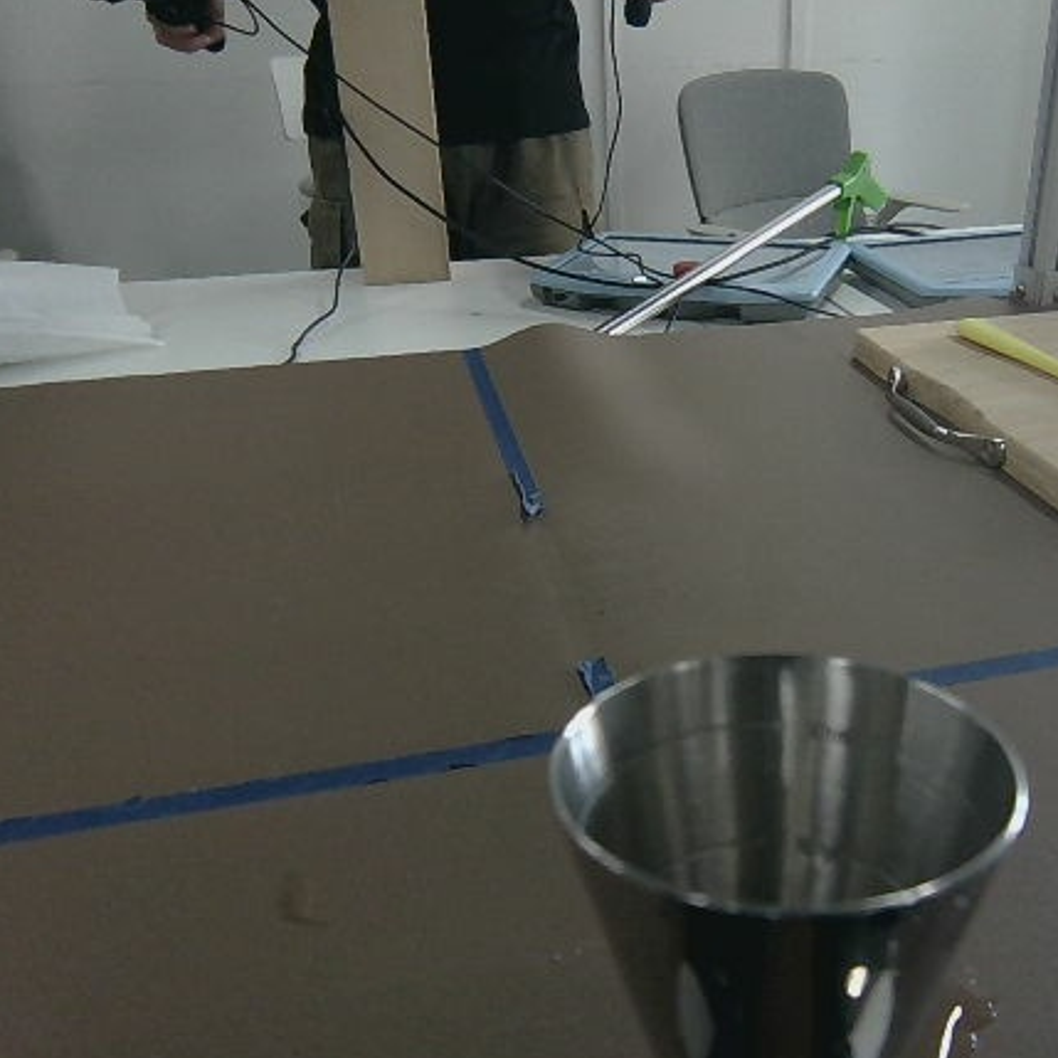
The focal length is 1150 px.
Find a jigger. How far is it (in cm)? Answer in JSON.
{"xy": [790, 824], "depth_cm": 20.4}
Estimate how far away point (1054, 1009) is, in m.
0.254
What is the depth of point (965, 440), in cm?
53.0
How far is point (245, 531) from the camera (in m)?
0.471
